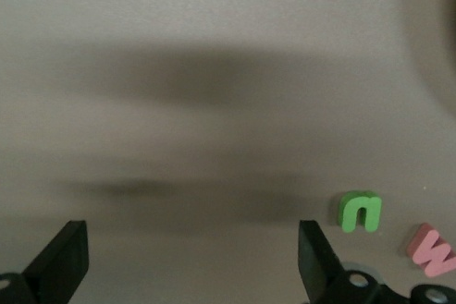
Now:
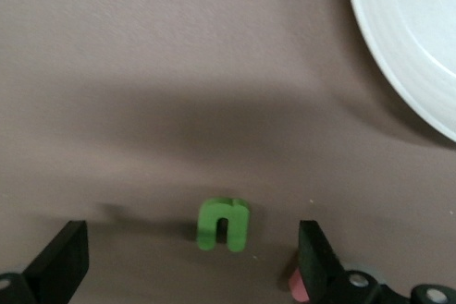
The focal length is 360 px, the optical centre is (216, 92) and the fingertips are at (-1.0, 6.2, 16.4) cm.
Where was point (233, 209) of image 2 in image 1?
[370, 200]
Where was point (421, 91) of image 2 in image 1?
out of view
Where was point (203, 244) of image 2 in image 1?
[346, 227]
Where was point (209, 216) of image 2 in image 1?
[353, 207]
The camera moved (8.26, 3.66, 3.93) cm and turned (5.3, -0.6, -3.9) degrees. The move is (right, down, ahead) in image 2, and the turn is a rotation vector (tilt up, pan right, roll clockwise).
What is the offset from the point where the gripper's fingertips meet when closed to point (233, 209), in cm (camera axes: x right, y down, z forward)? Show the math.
Same point in image 1: (370, 200)
Lens distortion: small
Without the rotation = (370, 200) rotated by (-5.3, 0.6, 3.9) degrees = (371, 249)
Parallax in x = 371 - 233 = 138 px
Pixels from centre = 371 - 216 = 155 px
Depth = (focal length × move right - pixels from centre × move ahead) / parallax = (360 × 8.26 - 155 × 3.93) / 138 = (2973.6 - 609.15) / 138 = 2364.45 / 138 = 17.1 cm
Right of the camera = (x - centre x) × depth / focal length = (233 - 216) × 17.1 / 360 = 0.8 cm
Down from the camera = (y - centre y) × depth / focal length = (209 - 92) × 17.1 / 360 = 5.6 cm
Offset = (right, down, depth) - fingertips = (0.8, 5.6, 17.1) - (-1.0, 6.2, 16.4) = (1.8, -0.6, 0.7) cm
If I closed now, would that point be between the fingertips? maybe
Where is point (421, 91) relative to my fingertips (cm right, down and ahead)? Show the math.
Same point in image 1: out of view, so can't triangulate
Estimated depth ≈ 15.3 cm
Right of the camera = (x - centre x) × depth / focal length = (421 - 216) × 15.3 / 360 = 8.7 cm
Down from the camera = (y - centre y) × depth / focal length = (91 - 92) × 15.3 / 360 = 0.0 cm
Offset = (right, down, depth) - fingertips = (8.7, 0.0, 15.3) - (-1.0, 6.2, 16.4) = (9.7, -6.2, -1.1) cm
If I closed now, would that point be between the fingertips? no
